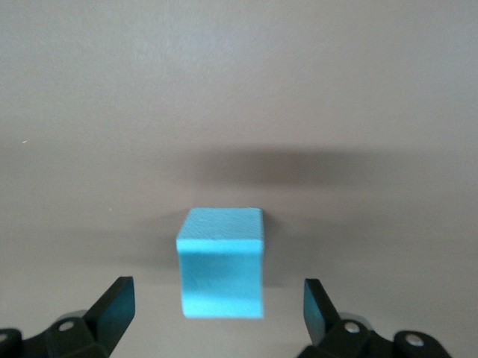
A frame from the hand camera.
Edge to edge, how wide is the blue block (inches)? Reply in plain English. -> 2.2 inches or so.
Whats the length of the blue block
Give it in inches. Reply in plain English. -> 3.3 inches end to end.
